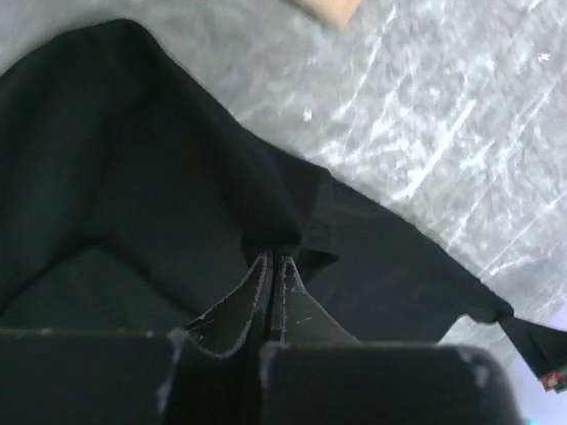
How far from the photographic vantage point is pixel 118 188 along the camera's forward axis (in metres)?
0.248

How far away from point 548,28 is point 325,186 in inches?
9.96

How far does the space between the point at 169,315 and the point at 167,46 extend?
0.191 m

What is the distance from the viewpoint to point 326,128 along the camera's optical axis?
0.946ft

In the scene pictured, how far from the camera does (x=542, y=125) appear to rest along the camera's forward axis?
0.419 metres

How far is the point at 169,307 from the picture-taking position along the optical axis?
301 millimetres

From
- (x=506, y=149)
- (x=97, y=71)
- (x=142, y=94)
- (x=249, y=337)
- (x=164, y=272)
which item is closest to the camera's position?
(x=249, y=337)

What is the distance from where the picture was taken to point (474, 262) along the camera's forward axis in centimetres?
50.1

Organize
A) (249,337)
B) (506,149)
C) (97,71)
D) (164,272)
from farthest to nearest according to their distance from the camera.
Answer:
(506,149), (164,272), (97,71), (249,337)

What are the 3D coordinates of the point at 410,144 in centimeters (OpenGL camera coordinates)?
(10.9, 5.8, -33.8)

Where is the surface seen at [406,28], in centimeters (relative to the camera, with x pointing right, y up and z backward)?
(8.7, 13.0, -27.9)

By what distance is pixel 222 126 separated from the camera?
24.8 centimetres

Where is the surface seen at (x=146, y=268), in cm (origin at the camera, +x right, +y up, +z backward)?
(-9.6, -4.0, -28.0)

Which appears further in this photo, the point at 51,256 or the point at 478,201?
the point at 478,201

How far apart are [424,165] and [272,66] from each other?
18.3 cm

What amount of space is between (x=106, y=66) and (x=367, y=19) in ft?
0.540

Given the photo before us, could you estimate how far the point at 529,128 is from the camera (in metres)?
0.411

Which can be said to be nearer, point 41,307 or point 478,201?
point 41,307

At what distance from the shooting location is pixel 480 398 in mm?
30

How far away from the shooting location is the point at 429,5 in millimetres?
277

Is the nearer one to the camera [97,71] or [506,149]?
[97,71]

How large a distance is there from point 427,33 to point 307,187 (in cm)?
14.3

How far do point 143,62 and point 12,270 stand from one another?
14.1cm
